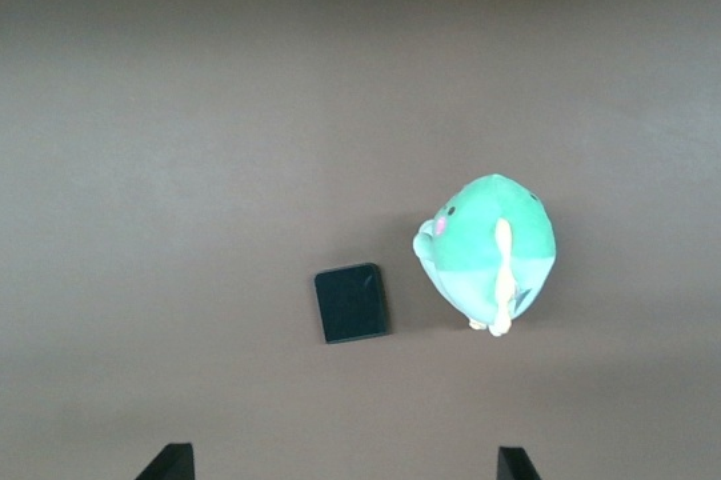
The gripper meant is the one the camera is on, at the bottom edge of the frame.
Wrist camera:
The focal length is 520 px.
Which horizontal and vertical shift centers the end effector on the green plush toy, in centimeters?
9.3 to the right and 4.8 up

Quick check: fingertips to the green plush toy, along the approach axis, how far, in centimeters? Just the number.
25.1

